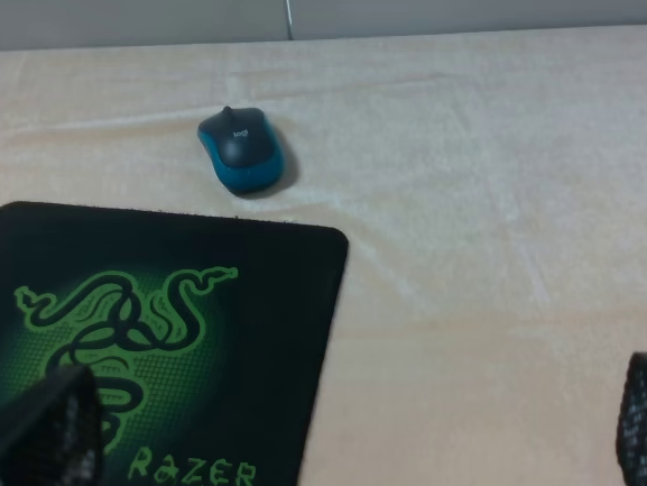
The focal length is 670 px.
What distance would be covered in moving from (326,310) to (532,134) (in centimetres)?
23.8

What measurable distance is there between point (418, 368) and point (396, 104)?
26.0cm

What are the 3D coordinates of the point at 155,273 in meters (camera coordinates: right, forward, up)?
(-0.118, 0.476, -0.021)

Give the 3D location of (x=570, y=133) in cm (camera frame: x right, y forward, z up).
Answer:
(20.0, 54.8, 8.9)

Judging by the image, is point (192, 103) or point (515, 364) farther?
point (192, 103)

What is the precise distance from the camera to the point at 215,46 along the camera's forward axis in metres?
0.663

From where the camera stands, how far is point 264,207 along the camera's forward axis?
51.5cm

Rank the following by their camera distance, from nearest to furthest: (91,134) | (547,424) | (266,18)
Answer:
(547,424)
(91,134)
(266,18)

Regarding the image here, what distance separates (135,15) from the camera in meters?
0.647

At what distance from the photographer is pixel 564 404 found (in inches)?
15.59

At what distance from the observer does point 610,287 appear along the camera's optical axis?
1.467ft

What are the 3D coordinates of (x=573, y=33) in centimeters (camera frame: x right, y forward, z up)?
(23.6, 63.9, 19.8)

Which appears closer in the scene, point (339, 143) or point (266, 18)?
point (339, 143)

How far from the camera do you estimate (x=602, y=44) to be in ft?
2.046

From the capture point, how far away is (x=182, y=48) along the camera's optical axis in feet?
2.178

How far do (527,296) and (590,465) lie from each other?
0.114 m

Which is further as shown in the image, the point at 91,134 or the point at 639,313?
the point at 91,134

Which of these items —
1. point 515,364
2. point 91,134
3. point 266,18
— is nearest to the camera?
point 515,364

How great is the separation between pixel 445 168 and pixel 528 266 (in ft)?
0.360

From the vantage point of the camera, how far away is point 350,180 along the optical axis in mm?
529

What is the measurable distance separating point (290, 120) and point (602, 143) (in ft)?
0.838

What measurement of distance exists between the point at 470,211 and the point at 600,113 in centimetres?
15.8

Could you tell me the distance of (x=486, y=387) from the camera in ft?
1.333
